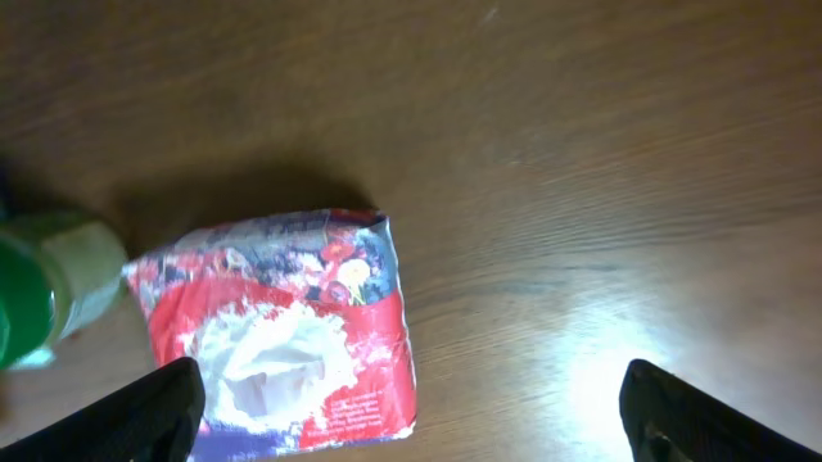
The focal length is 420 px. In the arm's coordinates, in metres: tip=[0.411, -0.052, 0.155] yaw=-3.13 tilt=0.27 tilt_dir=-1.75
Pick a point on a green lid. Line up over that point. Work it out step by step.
Green lid: pixel (27, 322)
Going straight down, the gripper lands at: (396, 260)
Gap right in the picture: about -0.162 m
Gap up in the picture: about -0.021 m
Picture right, in the arm's axes = (cos(yaw), sin(yaw)) = (cos(-3.13), sin(-3.13)) = (-1.000, -0.012)
Picture up, in the arm's axes = (-sin(yaw), cos(yaw)) = (0.012, -1.000)
Move = gap right * picture right + gap up * picture up = -0.162 * (-1.000, -0.012) + (-0.021) * (0.012, -1.000) = (0.162, 0.023) m
Target = tip + move = (0.411, -0.052) + (0.162, 0.023) = (0.573, -0.029) m
Length of the move = sqrt(0.162^2 + 0.023^2) = 0.164 m
Already lined up (within 0.02 m)? 0.164 >= 0.02, so no
